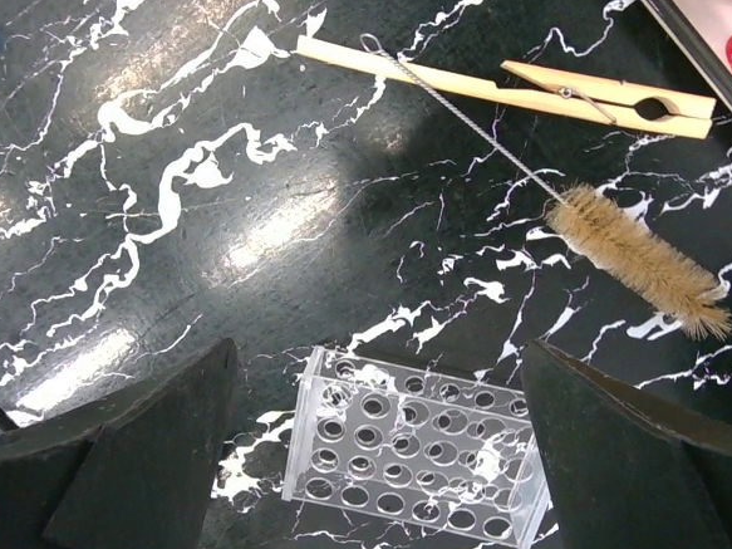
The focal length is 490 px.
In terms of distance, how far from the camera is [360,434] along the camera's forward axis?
10.37 inches

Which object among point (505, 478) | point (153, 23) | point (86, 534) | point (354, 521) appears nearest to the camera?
point (86, 534)

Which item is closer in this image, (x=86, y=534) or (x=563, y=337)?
(x=86, y=534)

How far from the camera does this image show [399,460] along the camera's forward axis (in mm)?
270

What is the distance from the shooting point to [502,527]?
28.1 cm

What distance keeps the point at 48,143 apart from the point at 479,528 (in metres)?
0.31

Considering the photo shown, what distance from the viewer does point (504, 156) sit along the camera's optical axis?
226mm

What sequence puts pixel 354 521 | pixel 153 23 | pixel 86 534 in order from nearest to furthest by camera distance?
pixel 86 534 < pixel 153 23 < pixel 354 521

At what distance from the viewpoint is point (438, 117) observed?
0.22 m

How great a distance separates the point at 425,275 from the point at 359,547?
7.25 inches

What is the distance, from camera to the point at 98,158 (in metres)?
0.25

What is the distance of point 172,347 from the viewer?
0.904 feet

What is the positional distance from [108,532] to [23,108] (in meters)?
0.24

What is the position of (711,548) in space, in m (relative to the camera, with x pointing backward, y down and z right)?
(-0.062, 0.036, 0.046)

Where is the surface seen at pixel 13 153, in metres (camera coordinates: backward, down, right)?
(-0.251, -0.060, -0.177)

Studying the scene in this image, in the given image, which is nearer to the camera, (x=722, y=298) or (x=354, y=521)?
(x=722, y=298)

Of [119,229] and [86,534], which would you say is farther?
[119,229]

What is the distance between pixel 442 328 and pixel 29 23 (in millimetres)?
242

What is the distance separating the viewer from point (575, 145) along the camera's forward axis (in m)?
0.22

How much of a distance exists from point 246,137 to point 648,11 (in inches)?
7.23

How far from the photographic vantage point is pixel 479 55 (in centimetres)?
21.4

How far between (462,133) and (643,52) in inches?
3.26

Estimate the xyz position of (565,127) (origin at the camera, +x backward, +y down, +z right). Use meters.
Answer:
(-0.219, -0.066, 0.090)
